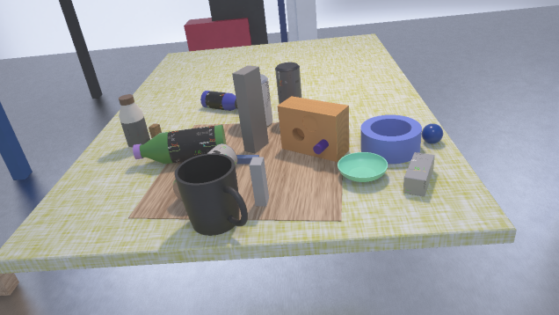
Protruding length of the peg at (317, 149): 27 millimeters
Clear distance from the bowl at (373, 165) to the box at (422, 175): 35 millimeters
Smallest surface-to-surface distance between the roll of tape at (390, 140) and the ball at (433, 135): 9 millimeters
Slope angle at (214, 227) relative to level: 83 deg
